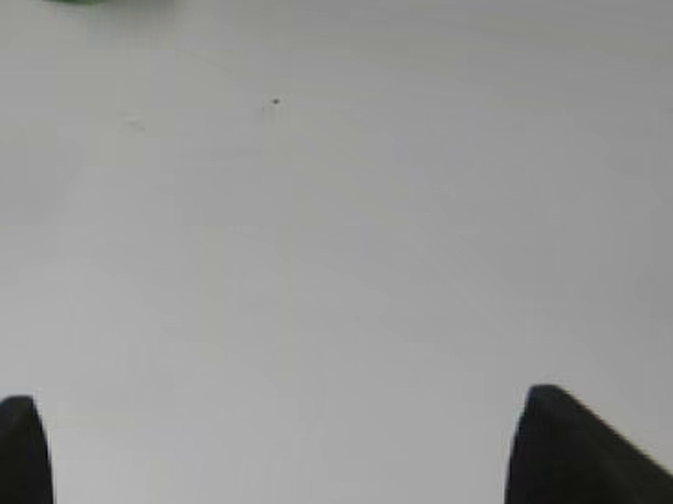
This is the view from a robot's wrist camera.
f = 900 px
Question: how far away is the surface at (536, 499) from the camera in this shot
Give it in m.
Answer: 0.112

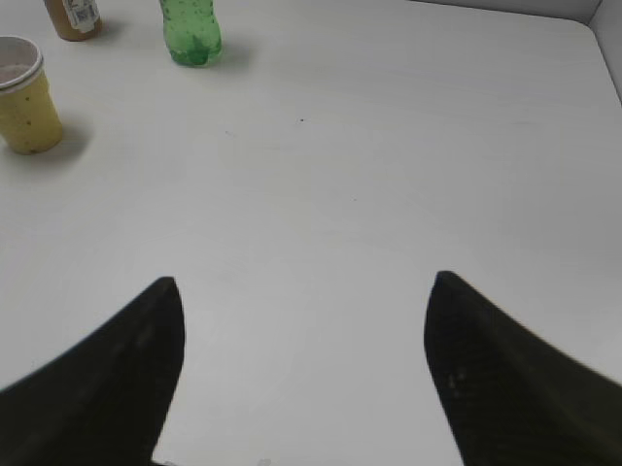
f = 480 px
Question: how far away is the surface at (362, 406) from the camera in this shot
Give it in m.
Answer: 0.315

